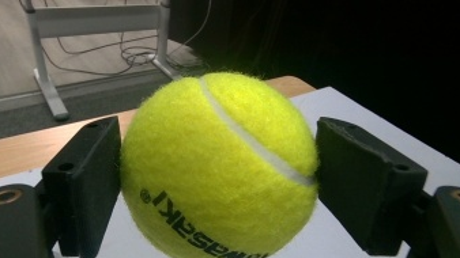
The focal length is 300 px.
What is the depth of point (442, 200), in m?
0.068
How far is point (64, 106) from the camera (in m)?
1.577
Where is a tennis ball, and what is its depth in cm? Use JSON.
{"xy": [219, 163], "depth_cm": 8.4}
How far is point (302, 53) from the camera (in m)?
1.455
